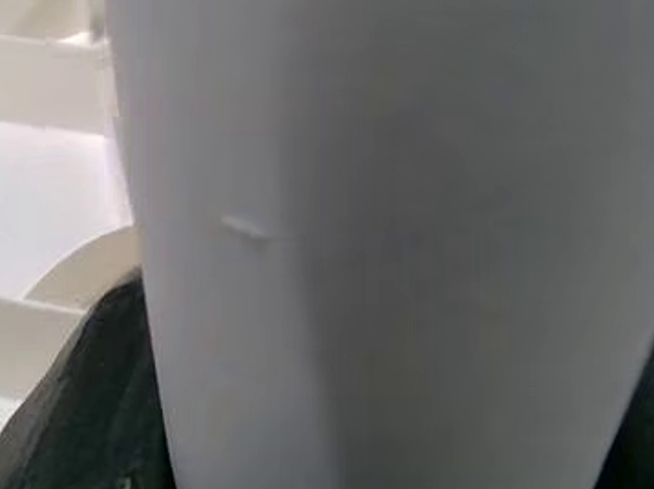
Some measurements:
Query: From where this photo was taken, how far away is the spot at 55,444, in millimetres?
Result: 59 millimetres.
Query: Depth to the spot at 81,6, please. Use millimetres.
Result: 285 millimetres.
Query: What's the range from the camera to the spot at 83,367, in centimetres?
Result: 6.4 centimetres.
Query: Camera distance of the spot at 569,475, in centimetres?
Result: 5.9 centimetres.
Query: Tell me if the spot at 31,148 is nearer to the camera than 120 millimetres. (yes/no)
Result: No.
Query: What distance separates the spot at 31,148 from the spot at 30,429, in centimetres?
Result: 17.9 centimetres.
